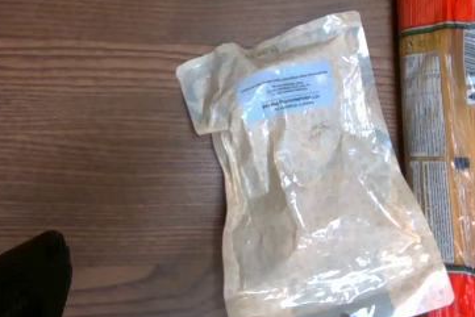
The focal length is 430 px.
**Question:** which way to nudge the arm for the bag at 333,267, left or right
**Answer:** Right.

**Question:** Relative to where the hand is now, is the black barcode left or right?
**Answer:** Right.

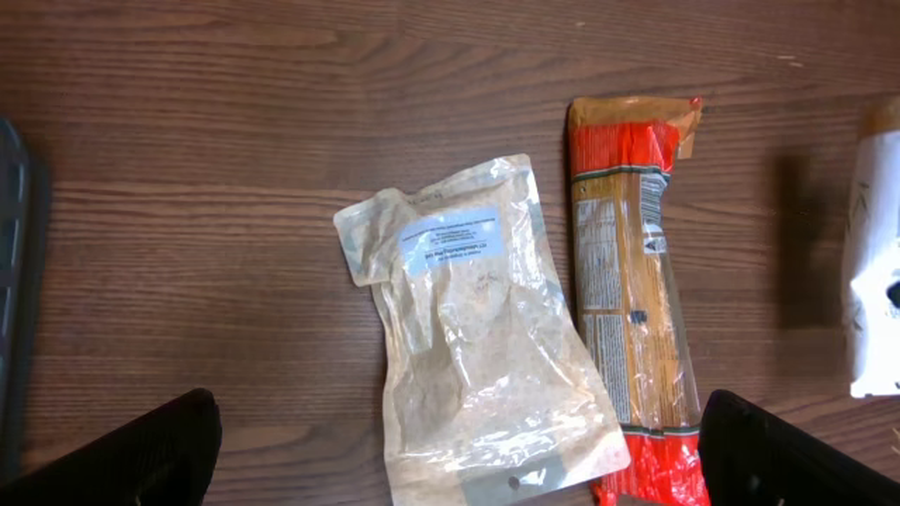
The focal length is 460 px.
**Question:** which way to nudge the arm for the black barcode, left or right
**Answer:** Right.

